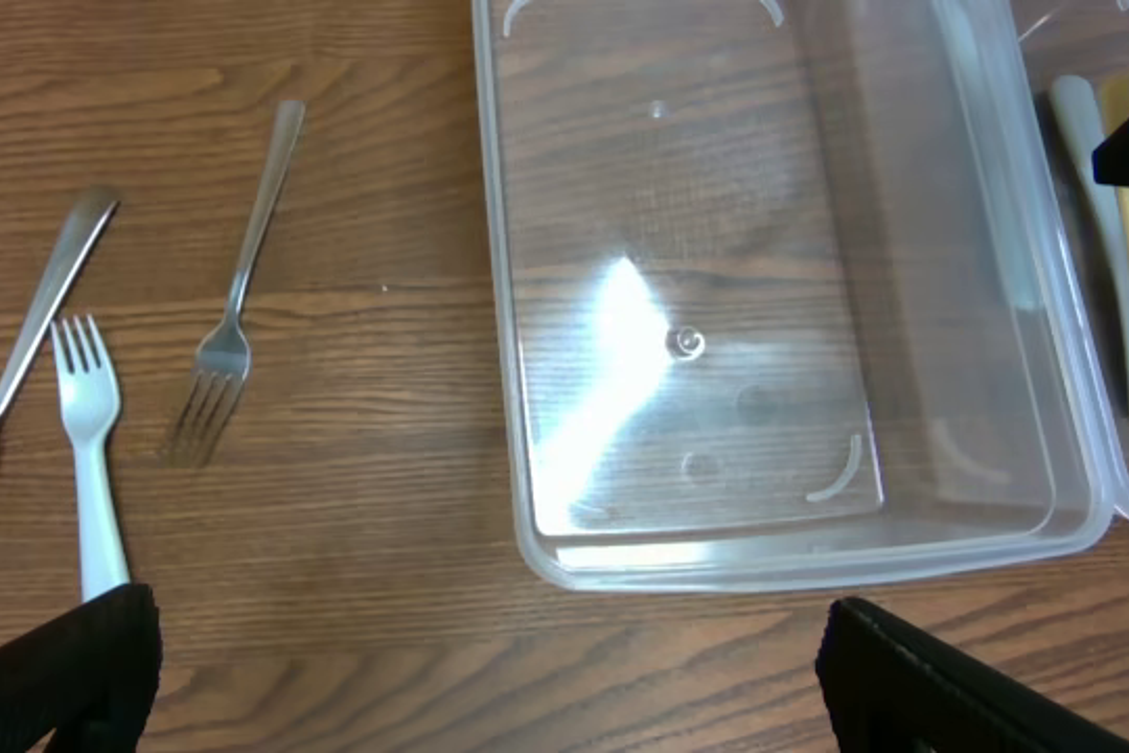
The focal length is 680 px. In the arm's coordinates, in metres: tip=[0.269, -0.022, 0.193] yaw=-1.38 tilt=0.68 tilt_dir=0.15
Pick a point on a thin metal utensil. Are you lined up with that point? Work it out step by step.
Thin metal utensil: pixel (220, 375)
Going straight down, the gripper lands at: (474, 561)
Gap right in the picture ~ -0.115 m
Gap up in the picture ~ 0.079 m
Picture right, in the arm's axes = (cos(yaw), sin(yaw)) = (cos(-1.38), sin(-1.38)) = (0.190, -0.982)
Picture up, in the arm's axes = (-sin(yaw), cos(yaw)) = (0.982, 0.190)
Move = gap right * picture right + gap up * picture up = -0.115 * (0.190, -0.982) + 0.079 * (0.982, 0.190) = (0.056, 0.128) m
Target = tip + move = (0.269, -0.022) + (0.056, 0.128) = (0.325, 0.106) m
Length of the move = sqrt(0.056**2 + 0.128**2) = 0.140 m
Lined up (within 0.02 m)? 0.140 >= 0.02, so no
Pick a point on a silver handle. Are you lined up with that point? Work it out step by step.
Silver handle: pixel (95, 210)
Going straight down, the gripper lands at: (474, 561)
Gap right in the picture ~ -0.181 m
Gap up in the picture ~ 0.158 m
Picture right, in the arm's axes = (cos(yaw), sin(yaw)) = (cos(-1.38), sin(-1.38)) = (0.190, -0.982)
Picture up, in the arm's axes = (-sin(yaw), cos(yaw)) = (0.982, 0.190)
Move = gap right * picture right + gap up * picture up = -0.181 * (0.190, -0.982) + 0.158 * (0.982, 0.190) = (0.121, 0.208) m
Target = tip + move = (0.269, -0.022) + (0.121, 0.208) = (0.390, 0.186) m
Length of the move = sqrt(0.121**2 + 0.208**2) = 0.241 m
Lined up (within 0.02 m)? 0.241 >= 0.02, so no
